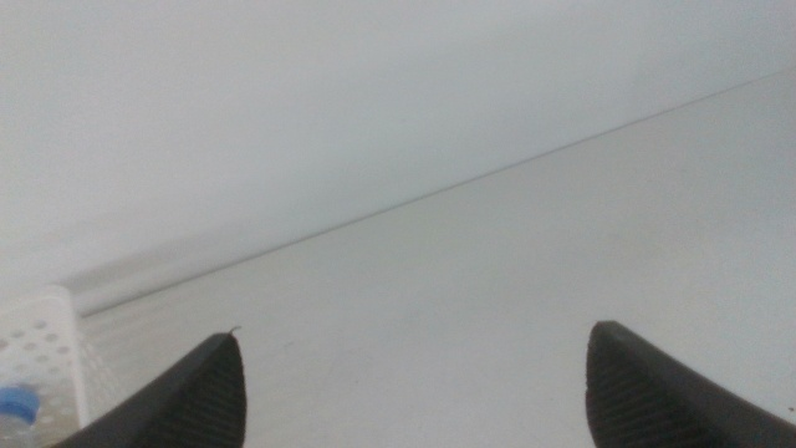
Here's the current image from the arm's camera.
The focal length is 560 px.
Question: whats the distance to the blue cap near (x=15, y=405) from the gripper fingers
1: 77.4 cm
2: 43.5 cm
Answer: 2

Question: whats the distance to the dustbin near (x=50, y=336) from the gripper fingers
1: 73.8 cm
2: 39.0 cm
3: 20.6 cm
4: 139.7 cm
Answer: 2

